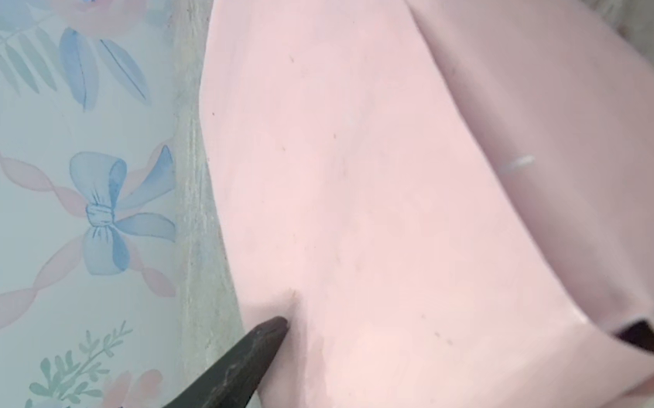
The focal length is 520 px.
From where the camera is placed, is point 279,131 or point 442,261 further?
point 279,131

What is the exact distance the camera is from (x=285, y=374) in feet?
0.52

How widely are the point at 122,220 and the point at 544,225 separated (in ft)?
2.31

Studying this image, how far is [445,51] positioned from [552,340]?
53 mm

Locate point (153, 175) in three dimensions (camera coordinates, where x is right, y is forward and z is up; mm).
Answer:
(-217, 735, 28)

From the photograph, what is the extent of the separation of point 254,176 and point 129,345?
0.60m

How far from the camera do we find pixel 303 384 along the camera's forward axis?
0.463 feet

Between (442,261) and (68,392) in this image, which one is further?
(68,392)

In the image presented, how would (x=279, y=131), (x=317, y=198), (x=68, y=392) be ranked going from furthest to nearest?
(x=68, y=392) → (x=279, y=131) → (x=317, y=198)

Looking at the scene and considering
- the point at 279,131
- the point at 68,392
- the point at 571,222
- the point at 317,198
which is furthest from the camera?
the point at 68,392

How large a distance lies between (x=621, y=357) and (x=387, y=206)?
55 mm

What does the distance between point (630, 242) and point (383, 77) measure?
0.201 ft

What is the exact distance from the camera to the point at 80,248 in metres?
0.69

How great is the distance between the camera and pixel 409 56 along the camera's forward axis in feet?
0.34

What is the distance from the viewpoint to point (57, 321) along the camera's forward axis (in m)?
0.68

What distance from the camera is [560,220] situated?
7.2 centimetres

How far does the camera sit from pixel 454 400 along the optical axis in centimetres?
8.6

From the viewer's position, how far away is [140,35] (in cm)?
74.1

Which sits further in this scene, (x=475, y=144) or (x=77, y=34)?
(x=77, y=34)

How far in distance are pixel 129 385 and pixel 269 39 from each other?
641 millimetres

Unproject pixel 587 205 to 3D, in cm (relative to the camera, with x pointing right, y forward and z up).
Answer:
(3.8, 7.1, 0.0)

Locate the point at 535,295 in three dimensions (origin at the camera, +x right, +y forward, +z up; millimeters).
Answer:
(30, 71, -12)

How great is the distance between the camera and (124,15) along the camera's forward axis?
28.97 inches
